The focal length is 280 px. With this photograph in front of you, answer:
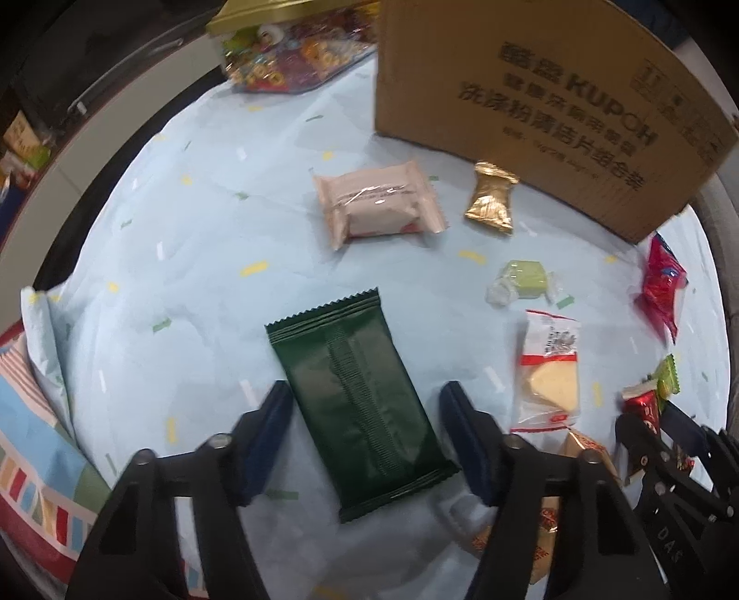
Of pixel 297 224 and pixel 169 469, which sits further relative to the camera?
pixel 297 224

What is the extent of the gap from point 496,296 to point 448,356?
42 mm

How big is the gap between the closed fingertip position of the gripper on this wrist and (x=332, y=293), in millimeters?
48

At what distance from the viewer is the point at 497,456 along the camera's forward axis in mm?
71

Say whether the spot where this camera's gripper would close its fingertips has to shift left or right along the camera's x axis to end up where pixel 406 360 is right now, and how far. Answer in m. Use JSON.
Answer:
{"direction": "right", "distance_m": 0.019}

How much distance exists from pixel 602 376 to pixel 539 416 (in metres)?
0.057

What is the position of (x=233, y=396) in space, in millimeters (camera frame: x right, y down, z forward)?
(-63, 39, 120)

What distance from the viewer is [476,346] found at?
0.128 m

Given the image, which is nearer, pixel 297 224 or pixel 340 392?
pixel 340 392

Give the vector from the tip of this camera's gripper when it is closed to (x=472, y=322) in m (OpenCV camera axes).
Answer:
(0.052, -0.030, 0.001)

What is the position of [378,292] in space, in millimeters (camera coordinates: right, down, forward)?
(5, -9, 129)

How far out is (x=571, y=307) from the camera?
0.134 m

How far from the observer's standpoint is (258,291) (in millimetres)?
137

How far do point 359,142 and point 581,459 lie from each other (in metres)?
0.212

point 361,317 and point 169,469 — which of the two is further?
point 361,317

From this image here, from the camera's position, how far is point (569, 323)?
4.85 inches

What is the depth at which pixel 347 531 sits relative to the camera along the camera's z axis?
3.94 inches

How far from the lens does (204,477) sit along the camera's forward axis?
0.058 m

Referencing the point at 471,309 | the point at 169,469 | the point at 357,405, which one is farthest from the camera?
the point at 471,309

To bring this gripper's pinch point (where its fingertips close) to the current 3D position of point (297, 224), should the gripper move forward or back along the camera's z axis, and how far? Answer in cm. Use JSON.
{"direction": "forward", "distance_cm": 1.9}

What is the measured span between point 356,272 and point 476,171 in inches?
4.30

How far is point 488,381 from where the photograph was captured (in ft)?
0.402

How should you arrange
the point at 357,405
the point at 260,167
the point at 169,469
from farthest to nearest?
the point at 260,167 > the point at 357,405 > the point at 169,469

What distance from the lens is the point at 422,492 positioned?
4.20 inches

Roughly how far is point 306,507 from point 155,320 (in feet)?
0.426

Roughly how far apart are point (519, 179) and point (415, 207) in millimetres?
97

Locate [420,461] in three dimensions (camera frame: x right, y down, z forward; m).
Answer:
(0.023, 0.061, 0.105)
